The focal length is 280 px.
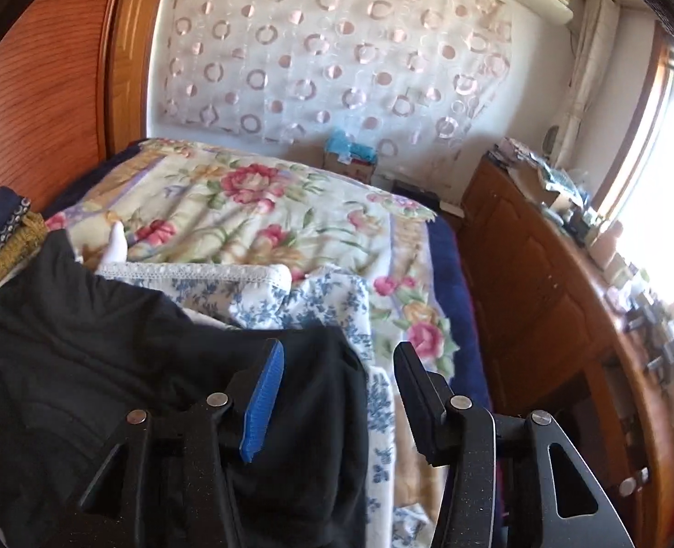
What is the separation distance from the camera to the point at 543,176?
1.051 metres

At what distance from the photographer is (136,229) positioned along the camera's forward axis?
0.673 meters

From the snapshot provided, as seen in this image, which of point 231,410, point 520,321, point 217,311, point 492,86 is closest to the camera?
point 231,410

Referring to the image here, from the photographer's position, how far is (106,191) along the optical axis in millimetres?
681

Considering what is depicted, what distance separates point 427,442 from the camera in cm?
6.6

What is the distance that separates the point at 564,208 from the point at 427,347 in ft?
3.669

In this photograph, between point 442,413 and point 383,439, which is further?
point 383,439

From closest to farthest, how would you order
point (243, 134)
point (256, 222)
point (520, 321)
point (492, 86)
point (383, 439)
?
point (383, 439) < point (256, 222) < point (520, 321) < point (492, 86) < point (243, 134)

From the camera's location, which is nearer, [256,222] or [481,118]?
[256,222]

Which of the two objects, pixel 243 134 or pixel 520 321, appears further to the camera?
pixel 243 134

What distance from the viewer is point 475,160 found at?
5.504 ft

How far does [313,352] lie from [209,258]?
0.534 meters

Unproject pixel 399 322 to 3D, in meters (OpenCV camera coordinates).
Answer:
(0.159, 0.124, 0.706)

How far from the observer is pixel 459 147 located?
1621 millimetres

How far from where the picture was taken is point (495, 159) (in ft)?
5.057

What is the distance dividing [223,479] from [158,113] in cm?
239.8

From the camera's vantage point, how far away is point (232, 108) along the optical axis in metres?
1.590

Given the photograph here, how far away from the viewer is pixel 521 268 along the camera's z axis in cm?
115.4

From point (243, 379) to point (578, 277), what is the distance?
118.1 centimetres

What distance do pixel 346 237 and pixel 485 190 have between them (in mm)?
1222

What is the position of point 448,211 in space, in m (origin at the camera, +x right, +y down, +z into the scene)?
(0.761, -0.425, 1.811)

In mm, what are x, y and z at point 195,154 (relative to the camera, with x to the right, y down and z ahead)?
(-611, -517, 1043)

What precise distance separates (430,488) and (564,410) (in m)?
0.927
